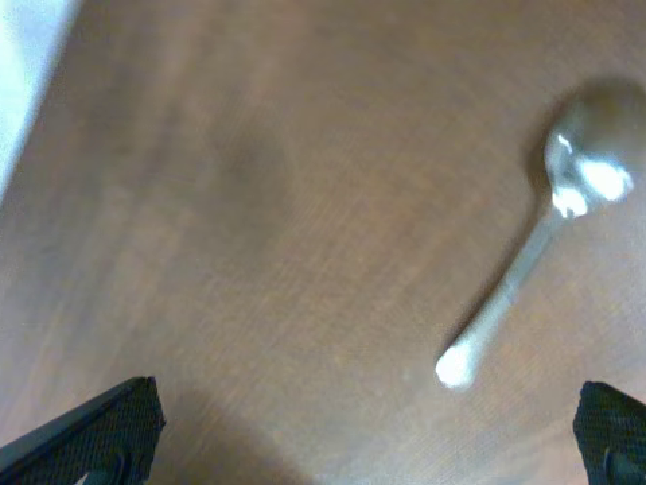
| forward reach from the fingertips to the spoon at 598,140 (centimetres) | 14.9 |
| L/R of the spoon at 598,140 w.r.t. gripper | right |
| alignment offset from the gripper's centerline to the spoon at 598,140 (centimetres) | 11.7 right and 2.6 up |
